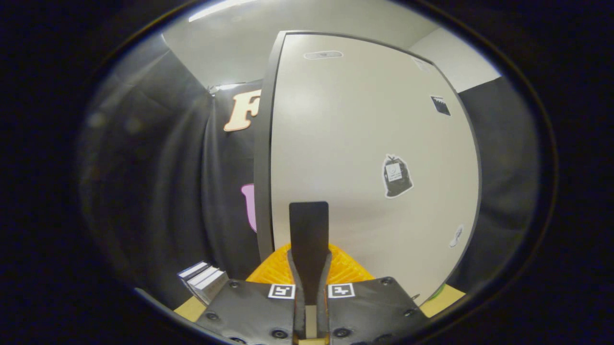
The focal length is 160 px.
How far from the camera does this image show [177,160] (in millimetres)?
553

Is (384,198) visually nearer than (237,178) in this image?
Yes

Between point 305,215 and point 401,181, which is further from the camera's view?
point 401,181

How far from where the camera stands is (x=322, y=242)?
0.111m

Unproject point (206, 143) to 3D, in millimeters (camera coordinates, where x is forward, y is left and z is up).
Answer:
(719, 583, 229)

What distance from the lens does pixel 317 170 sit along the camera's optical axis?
14.7cm

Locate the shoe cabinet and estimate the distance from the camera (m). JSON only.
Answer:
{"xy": [370, 143], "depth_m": 0.153}

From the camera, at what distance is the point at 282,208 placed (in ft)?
0.466

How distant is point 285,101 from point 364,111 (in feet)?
0.293

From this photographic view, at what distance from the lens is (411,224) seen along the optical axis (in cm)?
14.9

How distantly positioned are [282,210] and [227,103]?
101.2 cm

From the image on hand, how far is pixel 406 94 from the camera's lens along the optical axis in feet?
0.532

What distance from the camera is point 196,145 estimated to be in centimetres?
67.1

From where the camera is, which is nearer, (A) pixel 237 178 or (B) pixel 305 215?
(B) pixel 305 215

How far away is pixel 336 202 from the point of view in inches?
5.77

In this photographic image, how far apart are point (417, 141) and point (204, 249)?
96.3 cm

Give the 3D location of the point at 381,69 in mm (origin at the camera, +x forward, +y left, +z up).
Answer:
(164, -107, 191)

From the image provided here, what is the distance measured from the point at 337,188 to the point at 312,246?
66 millimetres
